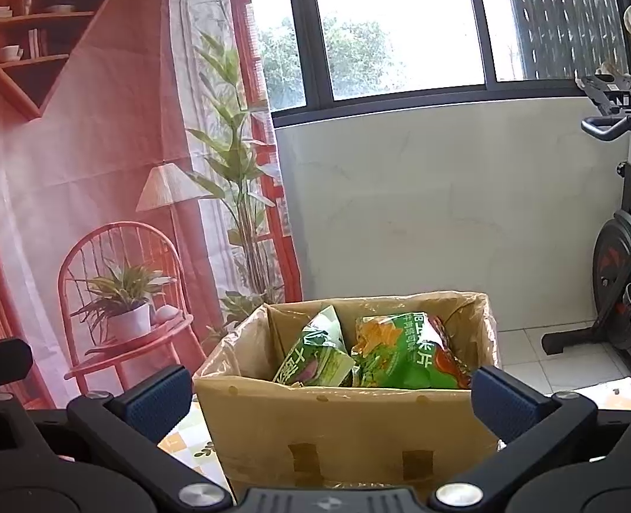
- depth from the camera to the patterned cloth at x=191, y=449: 2 ft
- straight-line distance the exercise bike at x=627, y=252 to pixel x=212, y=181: 5 ft
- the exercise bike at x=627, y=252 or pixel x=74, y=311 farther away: the exercise bike at x=627, y=252
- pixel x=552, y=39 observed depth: 5 ft
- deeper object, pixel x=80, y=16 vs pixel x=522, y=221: pixel x=522, y=221
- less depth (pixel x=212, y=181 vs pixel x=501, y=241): pixel x=212, y=181
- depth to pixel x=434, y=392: 1 ft
